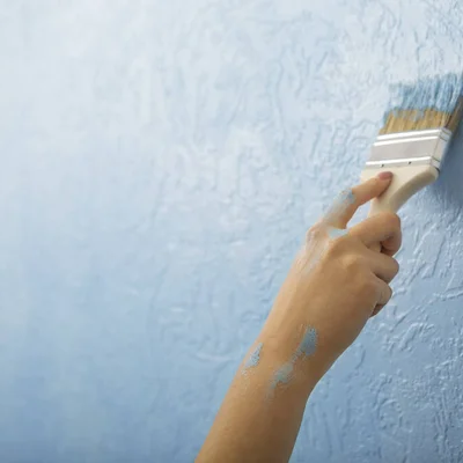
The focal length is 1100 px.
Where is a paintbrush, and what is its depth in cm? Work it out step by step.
Location: (414, 137)
Edges: (374, 213), (446, 74)
Span in pixels = √((446 − 374)² + (213 − 74)²) = 157 px
Actual span ≈ 11.7 cm
Distance = focal length × actual span / span in pixels = 1100 × 11.7 / 157 = 82.0 cm
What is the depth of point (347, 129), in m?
0.898
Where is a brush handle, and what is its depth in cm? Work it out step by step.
Location: (399, 188)
Edges: (369, 212), (432, 166)
Span in pixels = √((432 − 369)² + (212 − 166)²) = 78 px
Actual span ≈ 5.7 cm
Distance = focal length × actual span / span in pixels = 1100 × 5.7 / 78 = 80.4 cm
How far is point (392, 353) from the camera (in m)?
0.894
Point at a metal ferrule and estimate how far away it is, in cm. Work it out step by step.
Location: (410, 148)
Edges: (369, 155), (449, 139)
Span in pixels = √((449 − 369)² + (155 − 139)²) = 82 px
Actual span ≈ 6.0 cm
Distance = focal length × actual span / span in pixels = 1100 × 6.0 / 82 = 80.5 cm
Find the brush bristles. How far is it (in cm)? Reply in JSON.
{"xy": [426, 105], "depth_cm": 83.0}
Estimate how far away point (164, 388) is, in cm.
103.0
